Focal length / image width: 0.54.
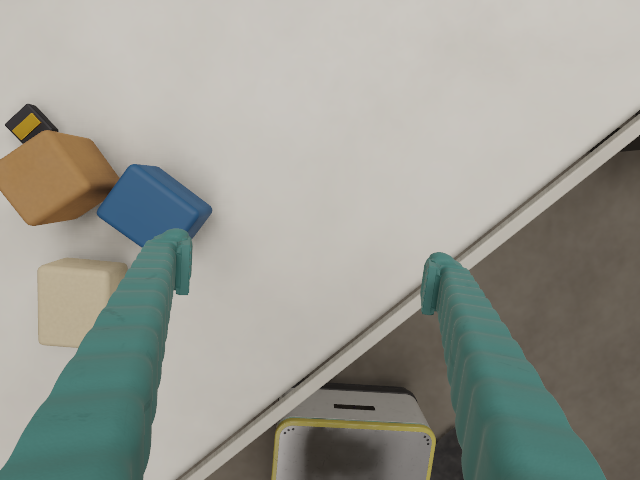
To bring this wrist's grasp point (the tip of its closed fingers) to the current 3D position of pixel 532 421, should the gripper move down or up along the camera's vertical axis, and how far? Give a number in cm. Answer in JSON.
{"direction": "down", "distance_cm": 2.3}

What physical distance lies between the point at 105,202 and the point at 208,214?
0.395 ft

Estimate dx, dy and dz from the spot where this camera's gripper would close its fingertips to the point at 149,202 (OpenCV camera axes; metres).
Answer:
(-0.194, -0.068, 0.121)

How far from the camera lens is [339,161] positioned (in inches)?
19.86

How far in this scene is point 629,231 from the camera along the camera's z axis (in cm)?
134.7

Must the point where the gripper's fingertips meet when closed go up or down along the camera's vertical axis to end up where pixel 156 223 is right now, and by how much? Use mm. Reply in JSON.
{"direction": "up", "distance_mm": 43}

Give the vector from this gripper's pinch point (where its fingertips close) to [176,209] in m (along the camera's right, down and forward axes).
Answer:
(-0.163, -0.060, 0.123)

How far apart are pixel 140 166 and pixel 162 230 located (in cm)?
8.0

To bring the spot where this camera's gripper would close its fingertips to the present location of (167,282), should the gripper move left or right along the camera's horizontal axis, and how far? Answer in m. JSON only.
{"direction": "left", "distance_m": 0.070}

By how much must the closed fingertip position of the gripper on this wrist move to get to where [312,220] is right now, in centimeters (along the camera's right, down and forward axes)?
(-0.2, -5.2, 21.4)

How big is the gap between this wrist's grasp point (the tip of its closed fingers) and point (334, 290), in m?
0.241

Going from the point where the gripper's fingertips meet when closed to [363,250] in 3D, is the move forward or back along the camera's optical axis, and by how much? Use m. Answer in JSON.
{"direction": "forward", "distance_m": 0.225}

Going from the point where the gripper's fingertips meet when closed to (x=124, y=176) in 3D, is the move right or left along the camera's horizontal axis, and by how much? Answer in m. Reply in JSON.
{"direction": "left", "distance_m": 0.220}

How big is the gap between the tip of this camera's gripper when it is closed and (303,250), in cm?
22.1

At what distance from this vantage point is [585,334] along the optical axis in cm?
140.9

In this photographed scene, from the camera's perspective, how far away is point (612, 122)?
0.515m

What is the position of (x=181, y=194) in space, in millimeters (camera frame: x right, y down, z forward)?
(-173, -57, 443)

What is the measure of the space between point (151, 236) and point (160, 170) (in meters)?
0.100

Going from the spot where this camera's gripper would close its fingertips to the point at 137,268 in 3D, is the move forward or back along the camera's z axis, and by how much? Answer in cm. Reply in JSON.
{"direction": "back", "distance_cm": 11.1}

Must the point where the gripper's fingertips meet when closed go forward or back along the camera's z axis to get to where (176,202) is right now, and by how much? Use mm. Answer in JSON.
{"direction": "forward", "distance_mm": 122}
